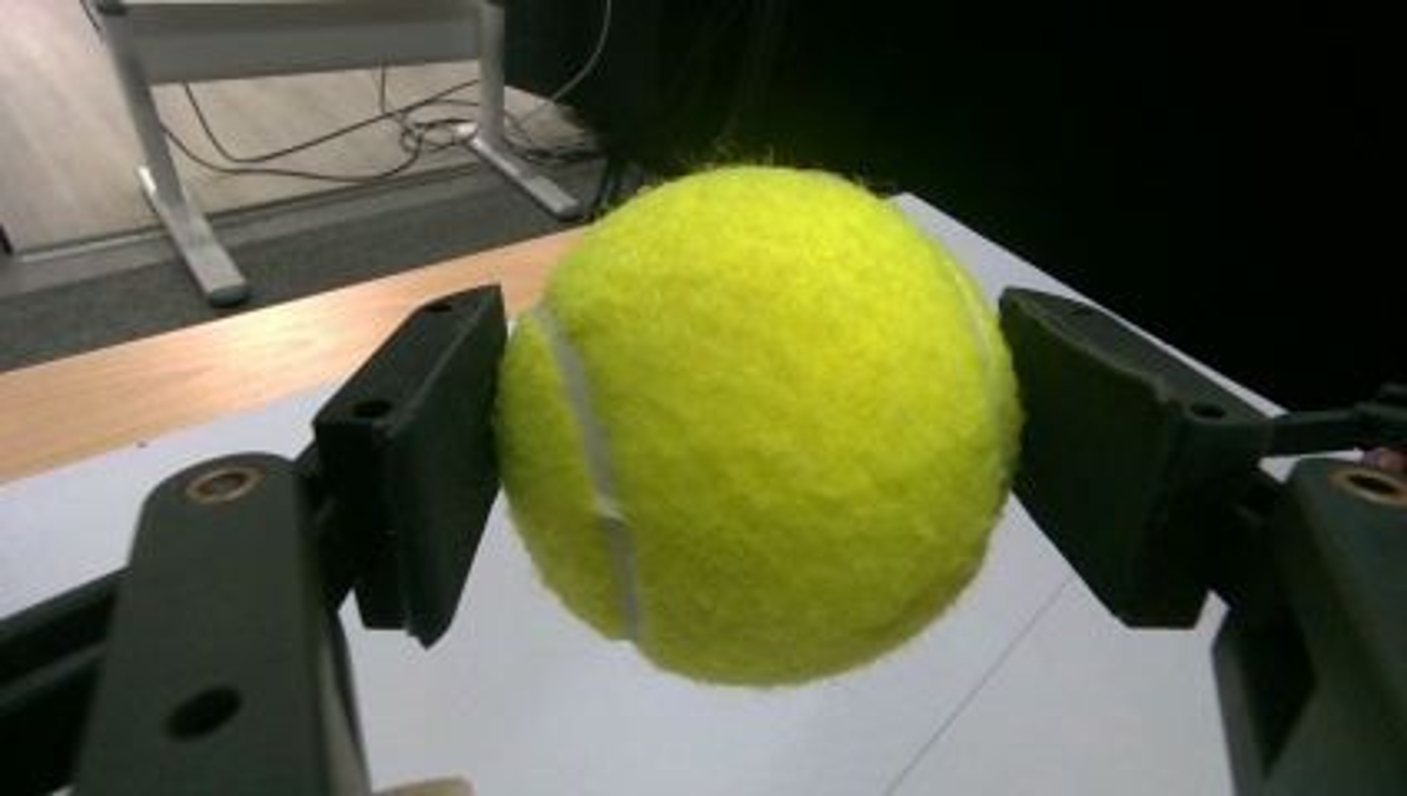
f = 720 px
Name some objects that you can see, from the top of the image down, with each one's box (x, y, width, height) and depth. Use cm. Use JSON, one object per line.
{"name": "black cable", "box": [375, 66, 106, 87], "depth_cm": 211.3}
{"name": "black cable", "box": [504, 113, 100, 56], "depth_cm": 213.4}

